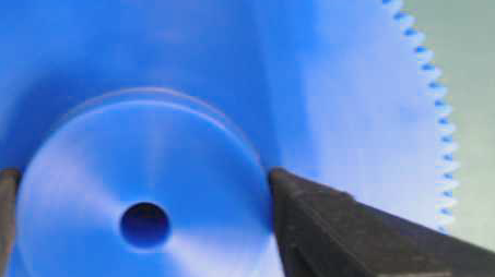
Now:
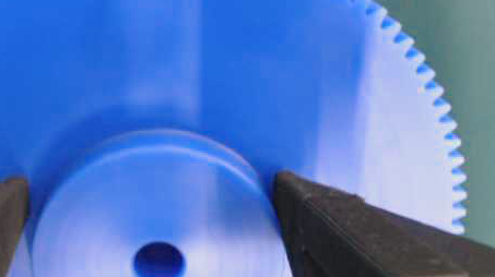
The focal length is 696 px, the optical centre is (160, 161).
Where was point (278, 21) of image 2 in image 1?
out of view
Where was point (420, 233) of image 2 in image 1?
on the gripper
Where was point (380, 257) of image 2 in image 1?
on the gripper
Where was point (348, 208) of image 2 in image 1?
on the gripper
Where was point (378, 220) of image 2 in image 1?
on the gripper
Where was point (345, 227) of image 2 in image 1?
on the gripper
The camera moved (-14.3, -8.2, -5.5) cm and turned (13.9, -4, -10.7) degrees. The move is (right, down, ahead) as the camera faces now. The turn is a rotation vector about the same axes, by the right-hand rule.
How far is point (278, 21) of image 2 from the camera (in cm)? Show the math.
Match in image 1: out of view, so can't triangulate
Depth by eye ≈ 15.8 cm
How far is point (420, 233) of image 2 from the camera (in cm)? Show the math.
Match in image 1: it moves with the camera, so can't triangulate
Depth by eye ≈ 11.0 cm
